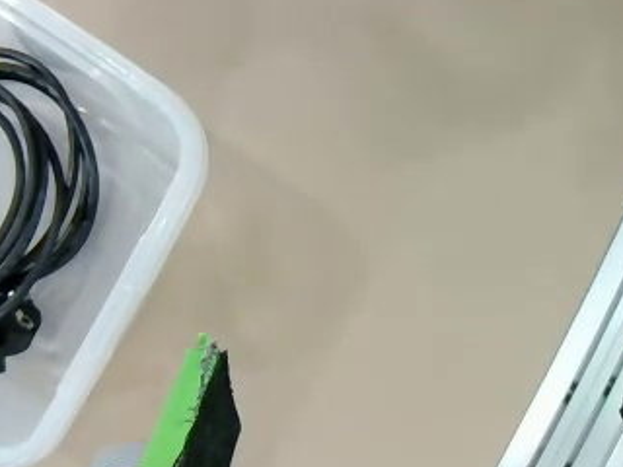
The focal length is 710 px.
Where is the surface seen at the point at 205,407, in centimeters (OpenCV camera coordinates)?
(-2.1, 3.3, 13.3)

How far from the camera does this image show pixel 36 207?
0.382 m

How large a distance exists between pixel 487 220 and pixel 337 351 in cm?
12.2

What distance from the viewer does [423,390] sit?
1.370 feet

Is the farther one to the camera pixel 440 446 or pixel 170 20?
pixel 170 20

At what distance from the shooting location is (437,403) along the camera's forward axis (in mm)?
417

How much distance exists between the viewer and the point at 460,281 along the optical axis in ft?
1.389

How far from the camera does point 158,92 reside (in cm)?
31.8

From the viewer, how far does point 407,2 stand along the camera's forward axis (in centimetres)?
44.1

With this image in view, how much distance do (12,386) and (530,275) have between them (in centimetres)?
32.6

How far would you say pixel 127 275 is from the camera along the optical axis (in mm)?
322

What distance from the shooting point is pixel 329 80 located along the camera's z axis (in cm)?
43.6

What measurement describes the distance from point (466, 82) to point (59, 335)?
0.987ft

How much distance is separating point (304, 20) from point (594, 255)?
0.240 m

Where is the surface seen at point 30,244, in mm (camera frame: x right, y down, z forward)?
(-162, 8, 385)
